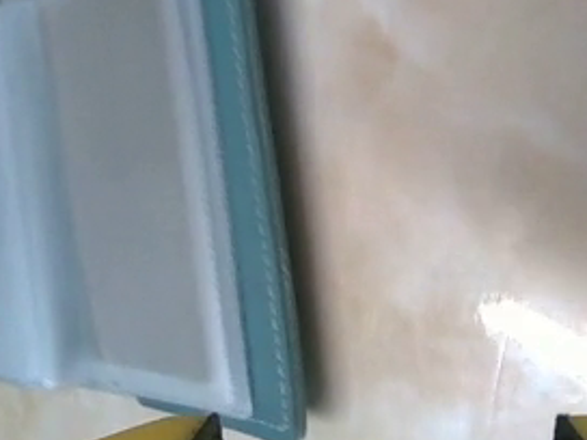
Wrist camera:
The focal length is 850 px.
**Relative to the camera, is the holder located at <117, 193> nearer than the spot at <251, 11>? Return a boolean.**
false

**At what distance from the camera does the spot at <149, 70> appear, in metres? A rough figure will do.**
around 0.17 metres

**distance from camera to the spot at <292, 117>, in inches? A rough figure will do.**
around 6 inches

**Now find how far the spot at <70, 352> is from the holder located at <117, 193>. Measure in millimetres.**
around 49 millimetres

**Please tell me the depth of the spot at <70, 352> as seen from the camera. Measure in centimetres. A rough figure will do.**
around 22 centimetres

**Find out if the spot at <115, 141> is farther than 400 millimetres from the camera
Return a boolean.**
false

